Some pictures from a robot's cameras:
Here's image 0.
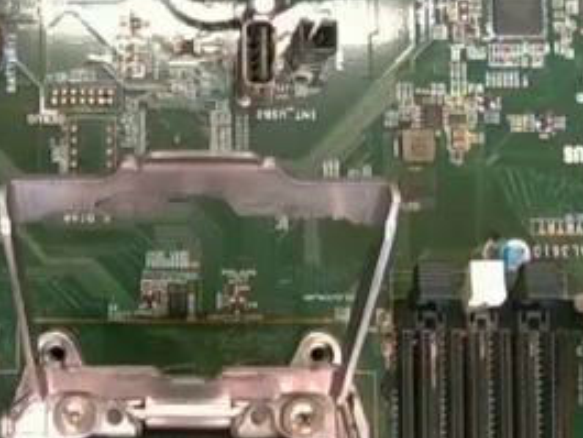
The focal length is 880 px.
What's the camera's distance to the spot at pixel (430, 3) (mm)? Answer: 198 mm.
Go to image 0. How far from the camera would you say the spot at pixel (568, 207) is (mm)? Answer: 198 mm.
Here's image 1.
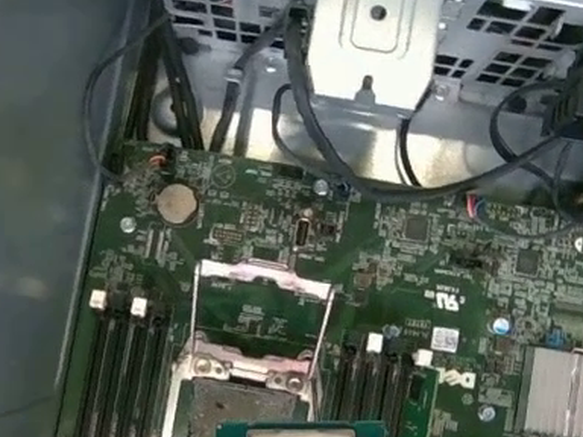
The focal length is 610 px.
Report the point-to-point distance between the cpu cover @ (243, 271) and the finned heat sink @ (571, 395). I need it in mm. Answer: 171 mm.
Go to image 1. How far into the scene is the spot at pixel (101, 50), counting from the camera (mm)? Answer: 287 mm.
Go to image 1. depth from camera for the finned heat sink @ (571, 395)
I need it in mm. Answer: 290 mm.
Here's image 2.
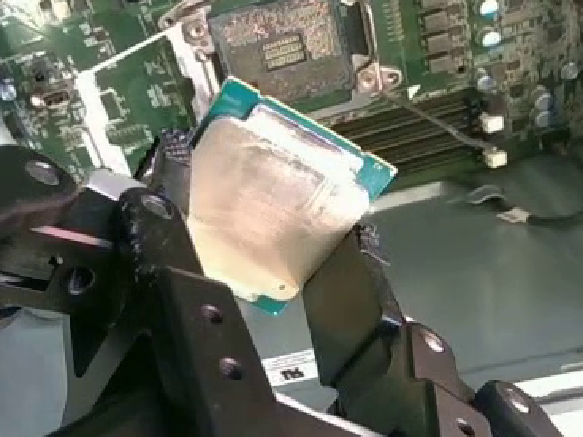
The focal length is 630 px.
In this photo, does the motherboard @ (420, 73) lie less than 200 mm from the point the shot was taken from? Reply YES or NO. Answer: NO.
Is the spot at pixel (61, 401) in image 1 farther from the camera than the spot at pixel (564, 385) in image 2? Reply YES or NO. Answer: YES.
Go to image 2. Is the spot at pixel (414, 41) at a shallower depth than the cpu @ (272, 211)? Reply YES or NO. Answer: NO.
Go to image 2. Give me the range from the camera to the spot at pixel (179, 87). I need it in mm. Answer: 306 mm.
